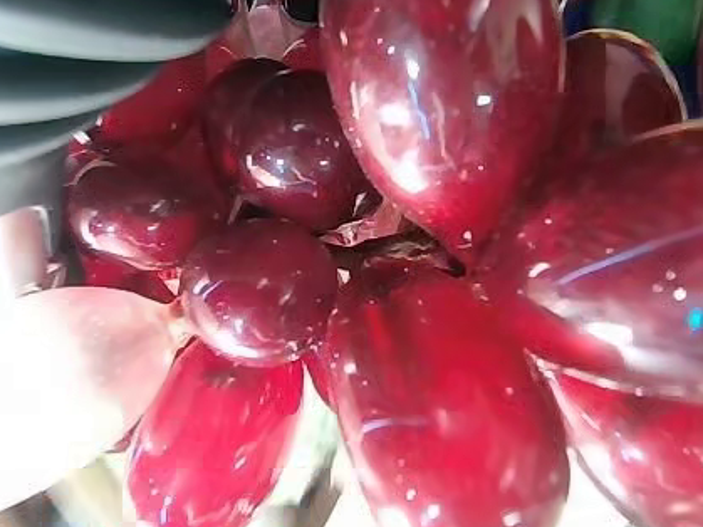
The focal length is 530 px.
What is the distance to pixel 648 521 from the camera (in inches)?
2.83

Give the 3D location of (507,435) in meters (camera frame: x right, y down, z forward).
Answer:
(0.020, 0.021, 0.067)

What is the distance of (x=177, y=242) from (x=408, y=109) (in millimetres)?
45

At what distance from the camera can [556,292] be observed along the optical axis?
0.196ft

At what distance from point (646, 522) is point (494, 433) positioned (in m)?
0.03

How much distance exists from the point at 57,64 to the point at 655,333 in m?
0.06

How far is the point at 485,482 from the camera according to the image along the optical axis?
6.6 centimetres

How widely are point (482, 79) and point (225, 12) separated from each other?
0.03 meters

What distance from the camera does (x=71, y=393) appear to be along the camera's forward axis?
0.08 m

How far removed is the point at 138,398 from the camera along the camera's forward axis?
3.43 inches

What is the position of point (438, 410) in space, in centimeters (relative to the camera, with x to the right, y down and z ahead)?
(1.1, 1.9, 6.8)

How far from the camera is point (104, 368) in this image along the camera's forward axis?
0.276 feet

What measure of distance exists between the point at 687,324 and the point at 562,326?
0.041ft

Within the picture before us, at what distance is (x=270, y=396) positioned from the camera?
91 mm

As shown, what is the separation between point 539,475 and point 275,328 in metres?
0.04

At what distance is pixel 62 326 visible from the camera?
0.274 feet

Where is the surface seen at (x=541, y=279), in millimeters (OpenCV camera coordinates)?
(22, 2, 61)

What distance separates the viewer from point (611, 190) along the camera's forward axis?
0.06 meters
